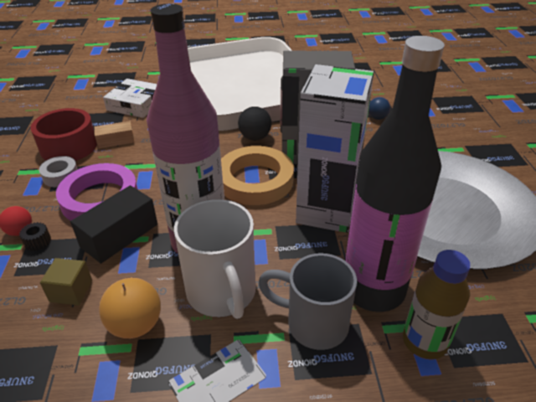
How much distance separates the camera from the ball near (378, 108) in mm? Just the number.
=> 843
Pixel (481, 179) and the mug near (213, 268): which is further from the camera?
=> pixel (481, 179)
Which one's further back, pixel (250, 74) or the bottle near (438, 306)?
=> pixel (250, 74)
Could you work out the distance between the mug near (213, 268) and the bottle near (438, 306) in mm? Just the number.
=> 221
